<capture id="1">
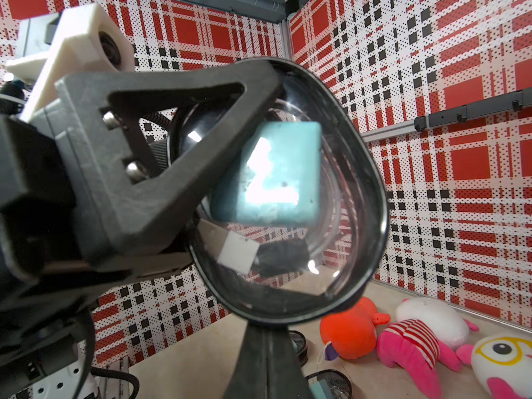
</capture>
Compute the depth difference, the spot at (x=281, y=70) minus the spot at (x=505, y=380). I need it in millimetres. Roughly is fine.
-228mm

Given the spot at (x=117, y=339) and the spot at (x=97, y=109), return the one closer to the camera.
The spot at (x=97, y=109)

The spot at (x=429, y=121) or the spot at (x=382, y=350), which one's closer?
The spot at (x=382, y=350)

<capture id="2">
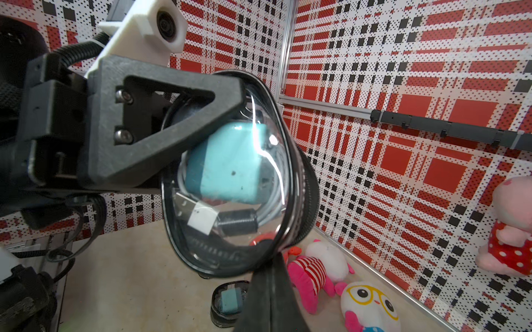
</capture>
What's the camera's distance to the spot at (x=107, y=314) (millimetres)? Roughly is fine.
382mm

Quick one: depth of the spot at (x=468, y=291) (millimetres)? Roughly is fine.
481mm

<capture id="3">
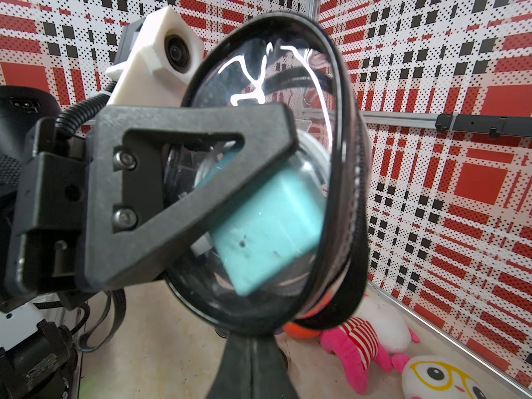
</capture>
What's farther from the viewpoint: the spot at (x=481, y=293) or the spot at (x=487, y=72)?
The spot at (x=481, y=293)

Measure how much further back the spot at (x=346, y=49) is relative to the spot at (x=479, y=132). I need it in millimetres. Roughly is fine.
223mm

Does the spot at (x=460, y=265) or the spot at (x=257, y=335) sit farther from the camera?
The spot at (x=460, y=265)

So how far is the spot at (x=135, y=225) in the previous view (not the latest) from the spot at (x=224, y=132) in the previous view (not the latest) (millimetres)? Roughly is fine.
764mm

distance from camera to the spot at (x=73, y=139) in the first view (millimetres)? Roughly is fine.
73mm

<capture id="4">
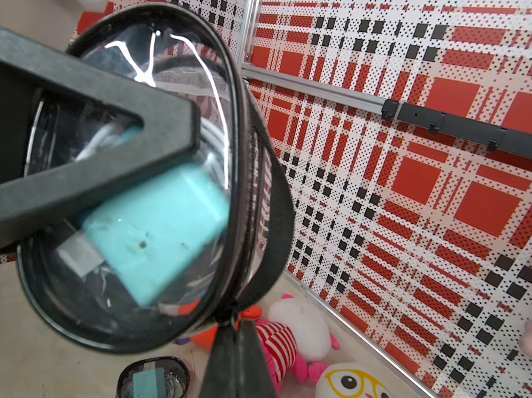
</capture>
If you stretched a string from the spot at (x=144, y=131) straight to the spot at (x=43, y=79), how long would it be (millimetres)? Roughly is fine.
37mm

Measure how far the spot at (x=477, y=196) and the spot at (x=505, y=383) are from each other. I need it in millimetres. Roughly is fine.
313mm

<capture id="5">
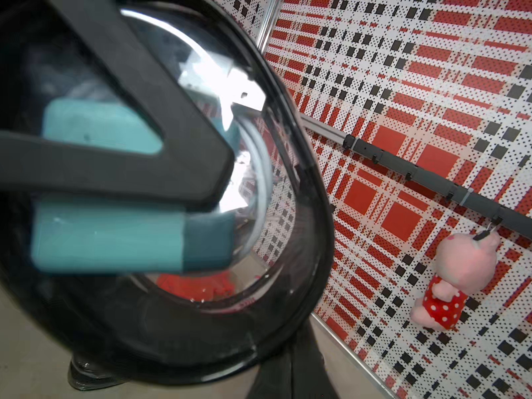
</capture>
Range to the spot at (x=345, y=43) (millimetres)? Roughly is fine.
586mm

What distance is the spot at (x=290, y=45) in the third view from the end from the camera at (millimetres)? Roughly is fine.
91mm

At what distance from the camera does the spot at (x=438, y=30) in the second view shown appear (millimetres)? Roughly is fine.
460mm

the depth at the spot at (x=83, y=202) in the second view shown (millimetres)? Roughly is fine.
134mm

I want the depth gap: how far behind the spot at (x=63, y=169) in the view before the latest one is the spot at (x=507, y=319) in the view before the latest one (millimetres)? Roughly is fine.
468mm

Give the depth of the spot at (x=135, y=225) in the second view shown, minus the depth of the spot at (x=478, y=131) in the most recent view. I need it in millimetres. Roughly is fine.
263mm

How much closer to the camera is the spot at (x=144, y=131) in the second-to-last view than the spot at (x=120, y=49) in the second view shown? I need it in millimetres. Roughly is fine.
52mm

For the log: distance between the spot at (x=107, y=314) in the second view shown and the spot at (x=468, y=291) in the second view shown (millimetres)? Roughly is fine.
857mm

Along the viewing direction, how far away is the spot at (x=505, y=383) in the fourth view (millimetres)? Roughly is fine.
565mm

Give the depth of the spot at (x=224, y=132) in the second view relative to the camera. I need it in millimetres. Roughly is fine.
99mm

